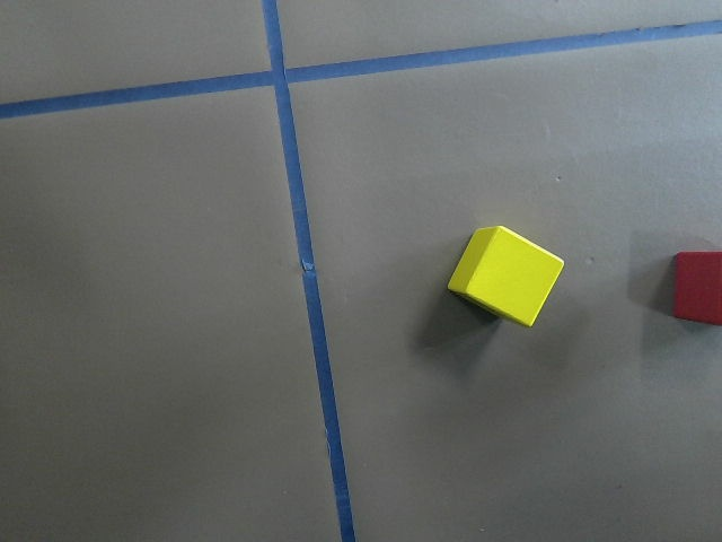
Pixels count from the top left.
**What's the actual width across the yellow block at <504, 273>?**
About 62 millimeters.

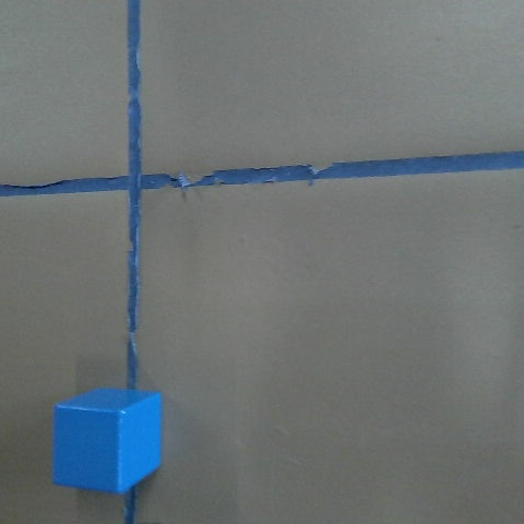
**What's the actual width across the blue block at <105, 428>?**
About 67 millimeters.

